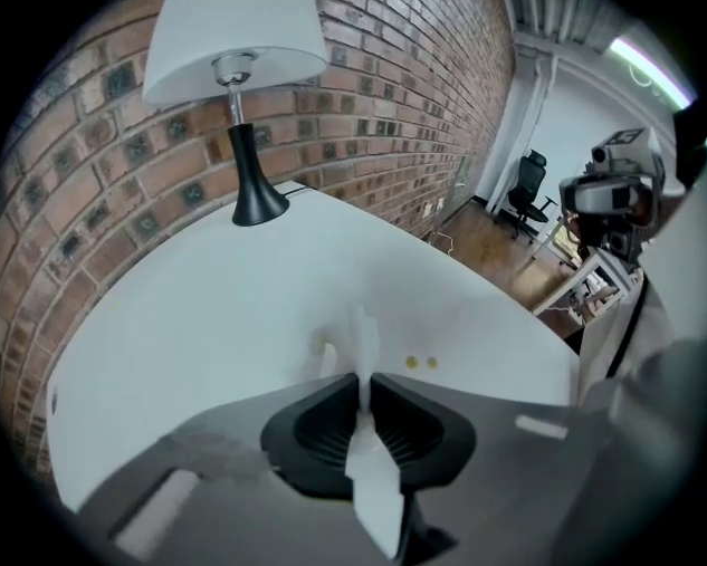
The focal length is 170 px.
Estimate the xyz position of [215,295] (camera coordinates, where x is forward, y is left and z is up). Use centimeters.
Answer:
(14.7, 14.3, -1.2)

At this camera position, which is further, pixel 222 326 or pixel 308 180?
pixel 308 180

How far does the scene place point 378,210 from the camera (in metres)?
0.67

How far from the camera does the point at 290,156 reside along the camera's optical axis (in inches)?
12.41

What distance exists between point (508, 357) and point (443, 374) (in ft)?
0.24

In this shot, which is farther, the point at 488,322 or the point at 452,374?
the point at 488,322

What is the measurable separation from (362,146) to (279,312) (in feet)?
1.72

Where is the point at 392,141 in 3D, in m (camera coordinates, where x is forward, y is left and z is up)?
(0.483, -0.132, 0.496)

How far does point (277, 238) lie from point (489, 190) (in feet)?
10.30

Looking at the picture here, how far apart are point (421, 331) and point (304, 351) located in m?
0.10

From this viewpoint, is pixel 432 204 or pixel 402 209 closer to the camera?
pixel 402 209

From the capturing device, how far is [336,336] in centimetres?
12.8

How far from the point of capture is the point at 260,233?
212mm

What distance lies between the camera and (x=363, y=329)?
13.7cm

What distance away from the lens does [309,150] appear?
0.33 metres

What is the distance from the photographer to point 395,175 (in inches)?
24.25

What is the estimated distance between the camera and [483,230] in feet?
5.66
